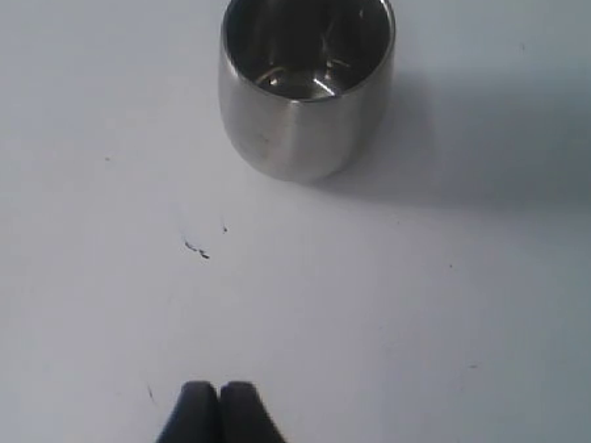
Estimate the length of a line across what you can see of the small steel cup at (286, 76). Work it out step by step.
True size ≈ 6.7 cm
Edges: (219, 76), (390, 76)
Apparent size = 390 - 219 = 171 px
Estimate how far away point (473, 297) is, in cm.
28.8
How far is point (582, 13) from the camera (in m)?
0.34
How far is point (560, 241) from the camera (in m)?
0.29
